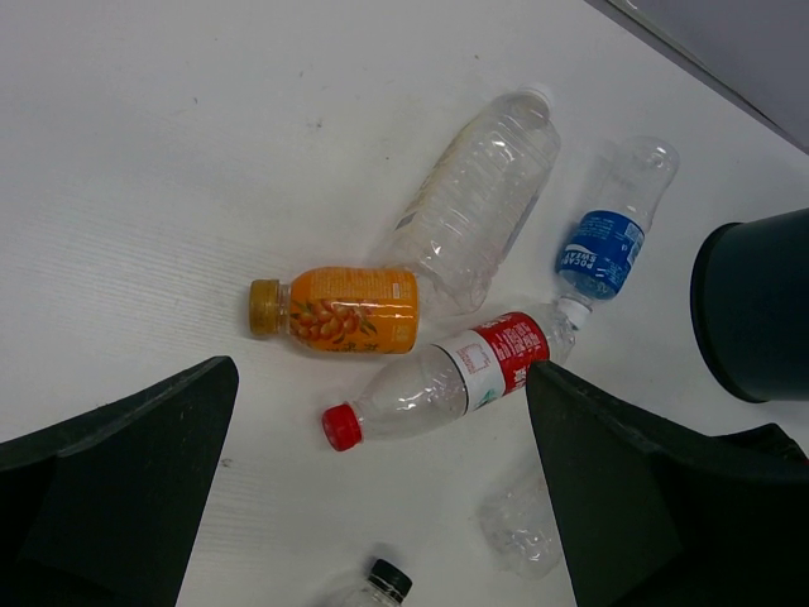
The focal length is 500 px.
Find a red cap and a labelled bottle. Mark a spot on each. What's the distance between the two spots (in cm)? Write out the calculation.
Red cap: at (341, 424), depth ≈ 34.6 cm
Labelled bottle: at (333, 309), depth ≈ 33.2 cm
Offset across the image ≈ 8.1 cm
Depth offset = 34.6 - 33.2 = 1.4 cm
Straight-line distance = √(offset across the image² + depth offset²) = √(8.1² + 1.4²) = 8.2 cm
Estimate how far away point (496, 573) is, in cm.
43.2
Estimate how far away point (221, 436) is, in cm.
14.1
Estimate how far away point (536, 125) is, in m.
0.416
